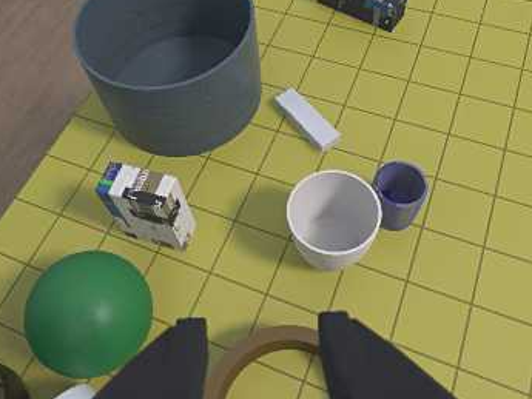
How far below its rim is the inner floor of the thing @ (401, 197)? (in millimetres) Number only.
30

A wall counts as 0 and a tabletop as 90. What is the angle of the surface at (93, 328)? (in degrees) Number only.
52

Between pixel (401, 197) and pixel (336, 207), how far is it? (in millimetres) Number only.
43

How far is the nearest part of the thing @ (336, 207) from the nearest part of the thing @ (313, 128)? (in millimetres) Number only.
46

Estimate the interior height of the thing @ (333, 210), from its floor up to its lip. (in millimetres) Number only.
46

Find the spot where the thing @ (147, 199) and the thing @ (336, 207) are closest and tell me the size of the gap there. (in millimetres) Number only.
62

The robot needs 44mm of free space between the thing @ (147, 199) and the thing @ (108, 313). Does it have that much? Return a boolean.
false

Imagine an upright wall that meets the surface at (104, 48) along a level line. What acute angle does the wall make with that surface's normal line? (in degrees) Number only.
90

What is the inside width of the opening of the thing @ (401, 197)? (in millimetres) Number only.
28

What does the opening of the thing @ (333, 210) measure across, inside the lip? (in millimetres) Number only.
49

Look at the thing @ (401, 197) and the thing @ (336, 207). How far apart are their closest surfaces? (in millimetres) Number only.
5

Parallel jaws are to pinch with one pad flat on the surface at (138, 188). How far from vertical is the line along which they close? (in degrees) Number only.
0

